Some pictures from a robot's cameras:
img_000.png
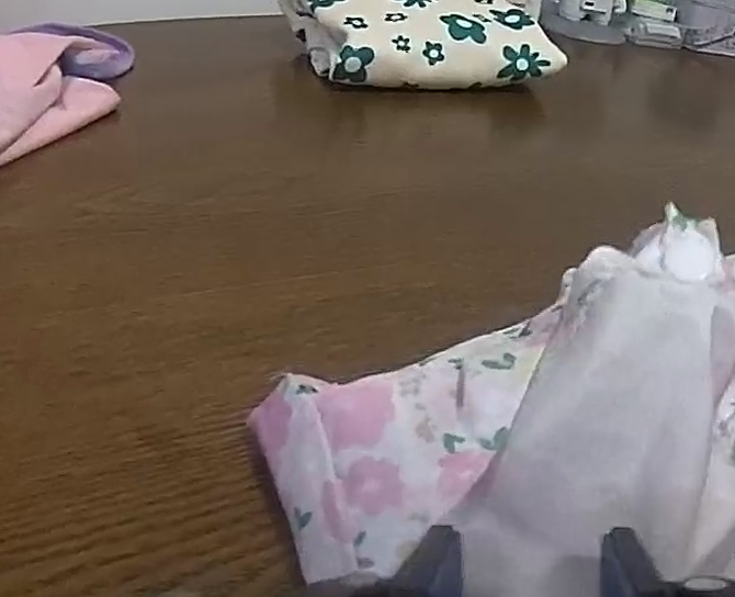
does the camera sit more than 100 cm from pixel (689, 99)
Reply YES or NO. NO
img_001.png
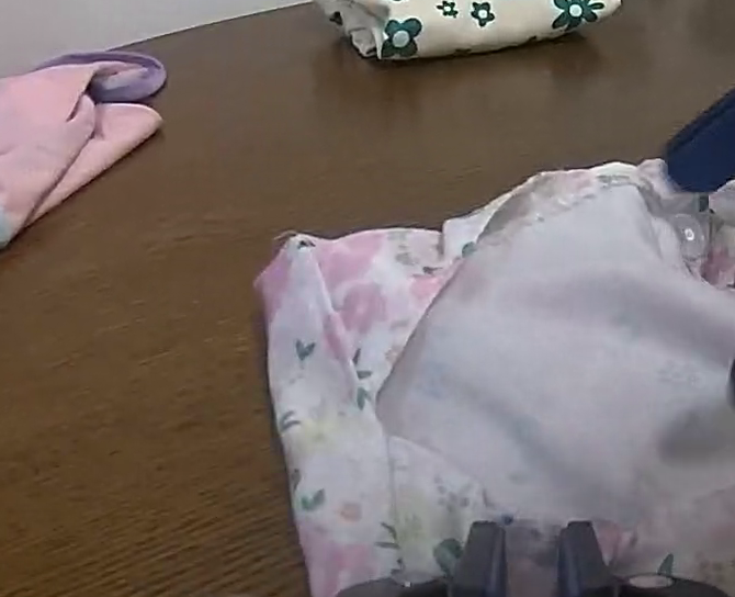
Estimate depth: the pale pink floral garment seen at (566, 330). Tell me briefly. Estimated at 17.6 cm.
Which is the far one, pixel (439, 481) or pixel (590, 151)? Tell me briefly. Pixel (590, 151).
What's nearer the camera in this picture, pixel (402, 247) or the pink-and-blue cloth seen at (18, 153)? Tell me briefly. Pixel (402, 247), it seems.
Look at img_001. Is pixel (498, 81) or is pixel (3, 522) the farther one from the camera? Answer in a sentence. It's pixel (498, 81).
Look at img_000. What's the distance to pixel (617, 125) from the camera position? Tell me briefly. 49.7 cm.
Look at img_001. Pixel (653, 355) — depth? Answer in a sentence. I'd say 16.3 cm.
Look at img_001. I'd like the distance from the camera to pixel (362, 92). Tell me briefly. Estimated at 42.9 cm.
